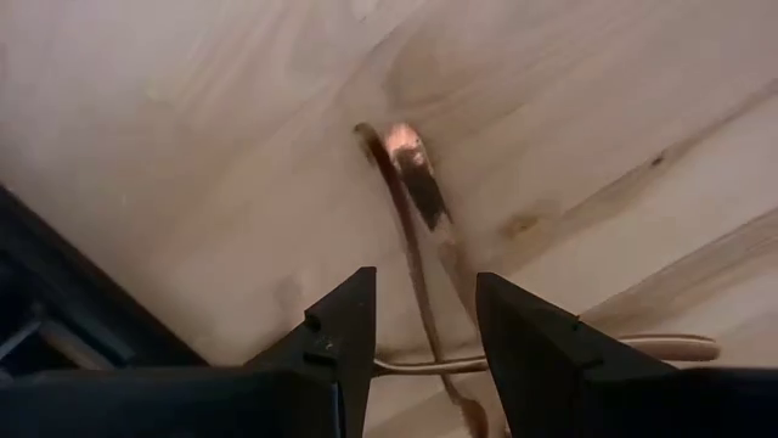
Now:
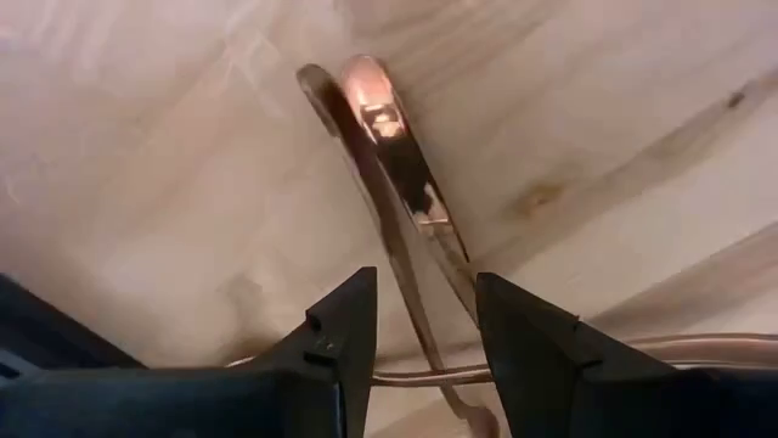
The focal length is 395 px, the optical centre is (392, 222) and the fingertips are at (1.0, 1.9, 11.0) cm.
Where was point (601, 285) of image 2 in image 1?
[569, 295]
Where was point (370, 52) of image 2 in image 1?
[404, 119]
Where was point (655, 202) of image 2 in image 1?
[606, 232]
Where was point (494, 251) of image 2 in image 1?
[486, 265]
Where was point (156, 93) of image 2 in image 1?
[247, 136]
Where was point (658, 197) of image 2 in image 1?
[607, 229]
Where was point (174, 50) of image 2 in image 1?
[266, 108]
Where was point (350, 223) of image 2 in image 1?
[378, 238]
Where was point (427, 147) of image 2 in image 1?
[441, 184]
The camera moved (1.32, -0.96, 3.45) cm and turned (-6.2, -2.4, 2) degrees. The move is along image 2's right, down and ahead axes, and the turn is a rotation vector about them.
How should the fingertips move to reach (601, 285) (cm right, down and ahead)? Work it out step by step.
Same point in image 1: (569, 295)
Lens distortion: small
Corrected for the turn = (569, 295) rotated by (6.2, 2.4, -2) degrees = (588, 246)
Disparity in y = 246 − 285 = -39 px
Pixels from centre = 246 − 222 = 24 px
Depth = (focal length × move down − pixels from centre × move ahead) ÷ disparity = (395 × (-0.96) − 24 × 3.45) ÷ (-39) = (-379.2 − 82.8) ÷ (-39) = -462 ÷ (-39) = 11.8 cm
Right of the camera = (x − centre x) × depth ÷ focal length = (601 − 392) × 11.8 ÷ 395 = 6.2 cm
Down from the camera = (y − centre y) × depth ÷ focal length = (285 − 222) × 11.8 ÷ 395 = 1.9 cm
Offset = (right, down, depth) − fingertips = (6.2, 1.9, 11.8) − (1.0, 1.9, 11.0) = (5.2, 0.0, 0.8) cm
Is that point where the fingertips would close? no
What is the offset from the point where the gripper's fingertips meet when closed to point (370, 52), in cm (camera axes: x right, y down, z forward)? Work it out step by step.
Same point in image 1: (404, 119)
Lens distortion: small
Corrected for the turn = (404, 119) rotated by (6.2, 2.4, -2) degrees = (417, 71)
Disparity in x = 417 − 370 = 47 px
Pixels from centre = 417 − 392 = 25 px
Depth = (focal length × move right − pixels from centre × move ahead) ÷ disparity = (395 × 1.32 − 25 × 3.45) ÷ 47 = (521.4 − 86.25) ÷ 47 = 435.15 ÷ 47 = 9.3 cm
Right of the camera = (x − centre x) × depth ÷ focal length = (370 − 392) × 9.3 ÷ 395 = -0.5 cm
Down from the camera = (y − centre y) × depth ÷ focal length = (52 − 222) × 9.3 ÷ 395 = -4.0 cm
Offset = (right, down, depth) − fingertips = (-0.5, -4.0, 9.3) − (1.0, 1.9, 11.0) = (-1.5, -5.9, -1.7) cm
Is that point where the fingertips would close? no
